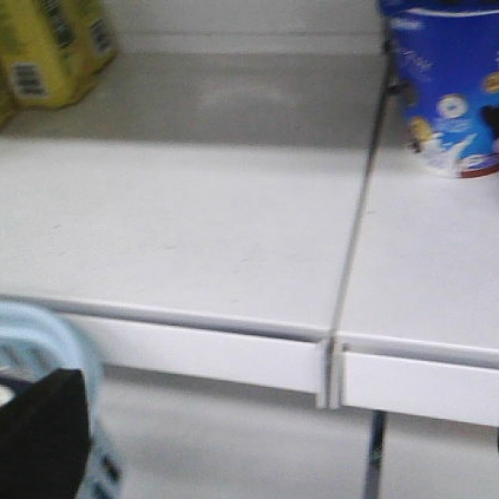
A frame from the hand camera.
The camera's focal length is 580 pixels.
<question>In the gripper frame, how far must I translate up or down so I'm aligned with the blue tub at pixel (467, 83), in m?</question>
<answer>up 0.050</answer>
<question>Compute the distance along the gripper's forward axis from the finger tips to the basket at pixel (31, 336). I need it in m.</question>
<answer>0.169</answer>
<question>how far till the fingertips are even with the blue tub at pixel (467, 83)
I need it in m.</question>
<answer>0.226</answer>
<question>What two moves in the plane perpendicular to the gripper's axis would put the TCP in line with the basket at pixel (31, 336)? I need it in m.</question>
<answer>left 0.135, down 0.072</answer>
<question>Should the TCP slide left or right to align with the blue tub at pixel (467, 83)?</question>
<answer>right</answer>
